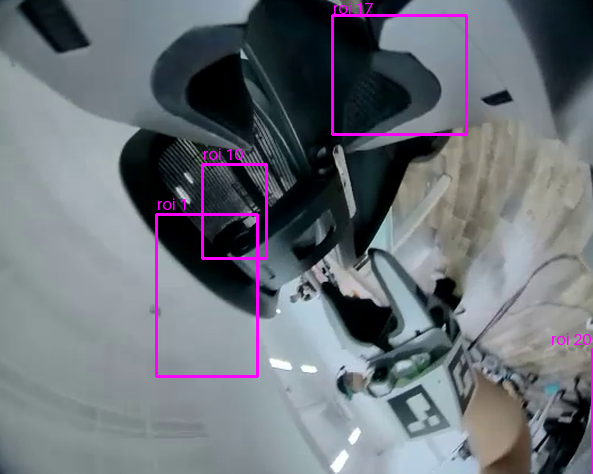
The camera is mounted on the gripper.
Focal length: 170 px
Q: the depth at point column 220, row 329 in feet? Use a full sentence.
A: Relative to the camera, point column 220, row 329 sits at a depth of 10.4 ft.
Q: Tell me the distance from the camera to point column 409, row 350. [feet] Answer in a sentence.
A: The distance between the camera and point column 409, row 350 comes out to 0.4 ft.
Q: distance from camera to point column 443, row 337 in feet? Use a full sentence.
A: Point column 443, row 337 lies at roughly 0.4 ft from the camera.
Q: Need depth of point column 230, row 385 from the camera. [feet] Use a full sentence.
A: By my estimate, point column 230, row 385 is 7.4 ft from the camera.
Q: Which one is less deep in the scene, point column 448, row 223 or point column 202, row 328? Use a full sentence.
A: Of point column 448, row 223 and point column 202, row 328, the one in front from the camera's view is point column 448, row 223.
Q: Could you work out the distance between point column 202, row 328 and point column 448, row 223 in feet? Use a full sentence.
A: A string stretched from point column 202, row 328 to point column 448, row 223 would measure 14.7 ft.
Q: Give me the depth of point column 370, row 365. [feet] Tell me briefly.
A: The depth at point column 370, row 365 is 0.5 ft.
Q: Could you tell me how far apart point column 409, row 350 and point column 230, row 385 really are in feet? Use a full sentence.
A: The real-world distance between point column 409, row 350 and point column 230, row 385 is approximately 11.2 ft.
